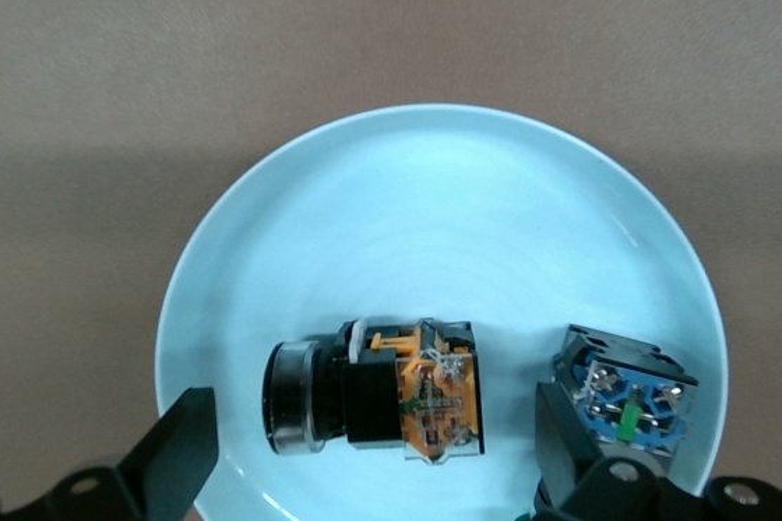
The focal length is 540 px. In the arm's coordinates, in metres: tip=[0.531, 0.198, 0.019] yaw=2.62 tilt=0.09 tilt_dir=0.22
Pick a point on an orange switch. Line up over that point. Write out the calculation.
Orange switch: pixel (383, 404)
Where the gripper would land: (379, 396)
Offset right in the image ≈ 0.001 m
Offset up in the image ≈ -0.003 m
Image right, in the arm's axes = (cos(yaw), sin(yaw)) = (cos(2.62), sin(2.62)) = (-0.867, 0.498)
Image up, in the arm's axes = (-sin(yaw), cos(yaw)) = (-0.498, -0.867)
Move = offset right × image right + offset up × image up = 0.001 × (-0.867, 0.498) + (-0.003) × (-0.498, -0.867) = (0.001, 0.003) m
New position = tip + move = (0.531, 0.198) + (0.001, 0.003) = (0.532, 0.201) m
Distance to move = √(0.001² + 0.003²) = 0.003 m
Lined up before the move (within 0.02 m)? 0.003 < 0.02, so yes
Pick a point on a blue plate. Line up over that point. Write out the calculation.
Blue plate: pixel (423, 186)
Where the gripper would land: (379, 396)
Offset right in the image ≈ 0.013 m
Offset up in the image ≈ 0.061 m
Image right, in the arm's axes = (cos(yaw), sin(yaw)) = (cos(2.62), sin(2.62)) = (-0.867, 0.498)
Image up, in the arm's axes = (-sin(yaw), cos(yaw)) = (-0.498, -0.867)
Move = offset right × image right + offset up × image up = 0.013 × (-0.867, 0.498) + 0.061 × (-0.498, -0.867) = (-0.042, -0.046) m
New position = tip + move = (0.531, 0.198) + (-0.042, -0.046) = (0.489, 0.152) m
Distance to move = √((-0.042)² + (-0.046)²) = 0.062 m
Lined up before the move (within 0.02 m)? 0.062 ≥ 0.02, so no
